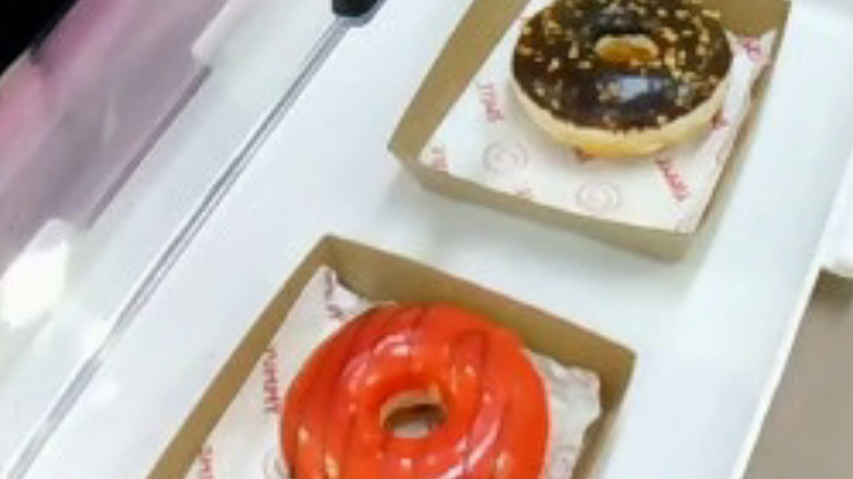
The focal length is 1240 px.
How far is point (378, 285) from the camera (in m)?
0.464
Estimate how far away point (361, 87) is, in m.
0.556
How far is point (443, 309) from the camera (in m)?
0.444
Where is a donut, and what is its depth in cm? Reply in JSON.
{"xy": [416, 415], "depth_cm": 42.6}
